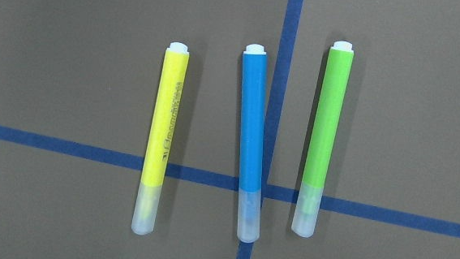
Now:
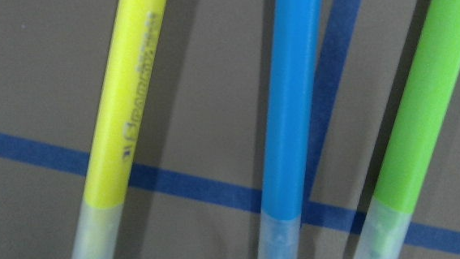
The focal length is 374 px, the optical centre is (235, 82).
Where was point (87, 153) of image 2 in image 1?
[142, 157]
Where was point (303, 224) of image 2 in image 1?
[264, 197]
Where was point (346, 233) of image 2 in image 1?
[289, 203]
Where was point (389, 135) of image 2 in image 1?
[309, 145]
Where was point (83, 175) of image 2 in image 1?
[139, 169]
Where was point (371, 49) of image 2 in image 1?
[296, 97]
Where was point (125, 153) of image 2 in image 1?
[164, 156]
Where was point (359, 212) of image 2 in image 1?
[296, 190]
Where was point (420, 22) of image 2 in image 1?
[322, 82]
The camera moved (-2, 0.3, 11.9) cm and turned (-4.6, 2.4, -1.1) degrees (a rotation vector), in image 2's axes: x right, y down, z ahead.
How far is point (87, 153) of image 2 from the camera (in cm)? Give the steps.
In image 1: (142, 157)
Lens distortion: small
With the camera's turn undone = (142, 157) rotated by (4.6, -2.4, 1.1) degrees = (125, 125)
Disparity in x = 125 - 87 = 38 px
Pixels from centre = 125 - 235 = -110 px
Depth = (focal length · move right - pixels from centre · move ahead) / disparity = (374 · (-2) - (-110) · 11.9) / 38 = (-748 - (-1309)) / 38 = 561 / 38 = 14.8 cm
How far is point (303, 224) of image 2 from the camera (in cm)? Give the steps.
In image 1: (264, 197)
Lens distortion: small
With the camera's turn undone = (264, 197) rotated by (4.6, -2.4, 1.1) degrees = (246, 165)
Disparity in y = 165 - 224 = -59 px
Pixels from centre = 165 - 82 = 83 px
Depth = (focal length · move down - pixels from centre · move ahead) / disparity = (374 · 0.3 - 83 · 11.9) / (-59) = (112.2 - 987.7) / (-59) = -875.5 / (-59) = 14.8 cm
